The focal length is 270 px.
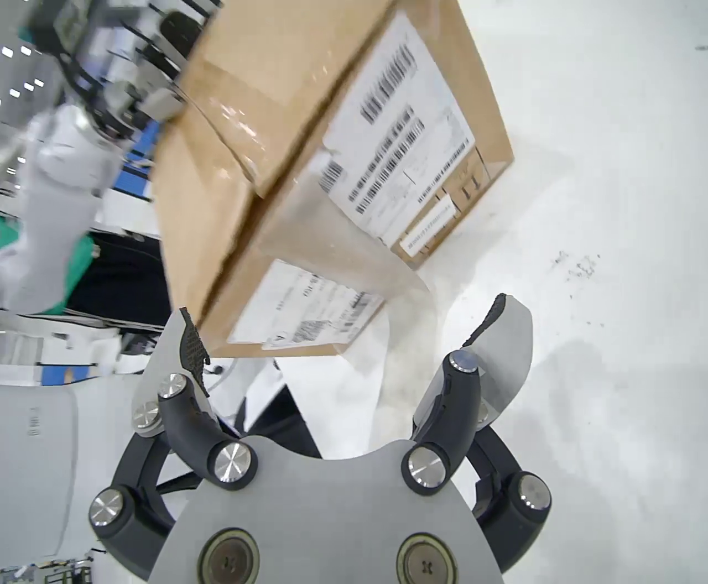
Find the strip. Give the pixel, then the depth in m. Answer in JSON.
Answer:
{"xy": [398, 300], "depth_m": 0.254}

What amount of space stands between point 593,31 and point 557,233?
171 mm

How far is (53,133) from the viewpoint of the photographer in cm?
31.3

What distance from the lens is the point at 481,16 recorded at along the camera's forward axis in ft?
0.782

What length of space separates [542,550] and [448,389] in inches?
7.46

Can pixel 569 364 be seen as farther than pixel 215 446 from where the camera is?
Yes

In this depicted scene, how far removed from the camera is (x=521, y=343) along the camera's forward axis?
0.084 m

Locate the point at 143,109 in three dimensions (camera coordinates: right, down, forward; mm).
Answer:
(-203, -186, 264)

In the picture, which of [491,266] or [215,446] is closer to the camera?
[215,446]

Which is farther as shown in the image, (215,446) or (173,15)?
(173,15)

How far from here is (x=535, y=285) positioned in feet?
0.599

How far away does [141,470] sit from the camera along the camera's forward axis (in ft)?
0.233

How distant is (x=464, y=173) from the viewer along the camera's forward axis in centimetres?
18.6

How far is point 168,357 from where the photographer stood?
9.2cm

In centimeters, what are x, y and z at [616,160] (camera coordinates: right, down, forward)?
(18.8, -8.6, 15.8)

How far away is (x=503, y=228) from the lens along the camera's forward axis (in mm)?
202

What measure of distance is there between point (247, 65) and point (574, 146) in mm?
248
